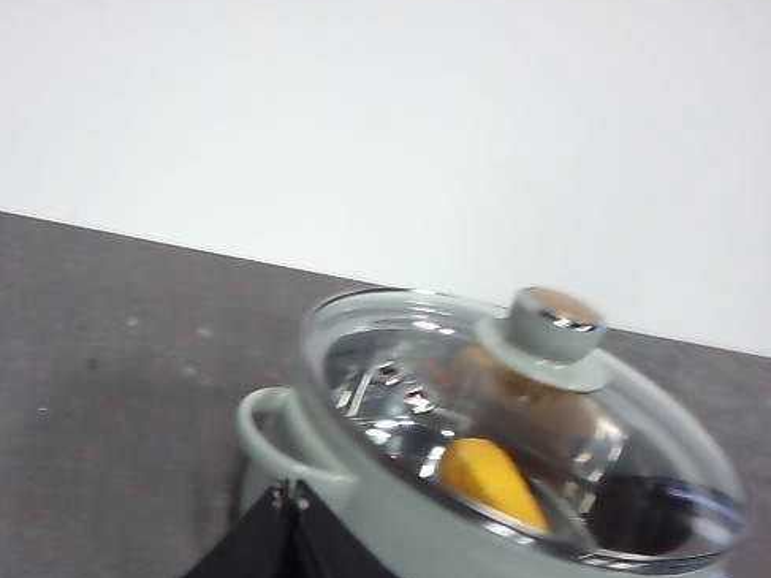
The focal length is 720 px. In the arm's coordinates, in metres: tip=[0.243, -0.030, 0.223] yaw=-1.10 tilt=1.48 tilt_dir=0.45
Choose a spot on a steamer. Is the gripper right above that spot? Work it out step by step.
Steamer: pixel (406, 532)
Spot straight below the gripper: below the picture
Offset right in the picture ≈ 0.077 m
Offset up in the picture ≈ 0.129 m
Picture right, in the arm's axes = (cos(yaw), sin(yaw)) = (cos(-1.10), sin(-1.10)) = (0.454, -0.891)
Picture up, in the arm's axes = (-sin(yaw), cos(yaw)) = (0.891, 0.454)
Move = offset right × picture right + offset up × picture up = 0.077 × (0.454, -0.891) + 0.129 × (0.891, 0.454) = (0.150, -0.010) m
New position = tip + move = (0.243, -0.030) + (0.150, -0.010) = (0.393, -0.040) m
Distance to move = √(0.150² + (-0.010)²) = 0.150 m
Lined up (within 0.02 m)? 0.150 ≥ 0.02, so no
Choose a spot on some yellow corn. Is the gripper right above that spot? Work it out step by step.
Yellow corn: pixel (493, 482)
Spot straight below the gripper: below the picture
Offset right in the picture ≈ 0.154 m
Offset up in the picture ≈ 0.230 m
Picture right, in the arm's axes = (cos(yaw), sin(yaw)) = (cos(-1.10), sin(-1.10)) = (0.454, -0.891)
Picture up, in the arm's axes = (-sin(yaw), cos(yaw)) = (0.891, 0.454)
Move = offset right × picture right + offset up × picture up = 0.154 × (0.454, -0.891) + 0.230 × (0.891, 0.454) = (0.275, -0.033) m
New position = tip + move = (0.243, -0.030) + (0.275, -0.033) = (0.518, -0.063) m
Distance to move = √(0.275² + (-0.033)²) = 0.277 m
Lined up (within 0.02 m)? 0.277 ≥ 0.02, so no
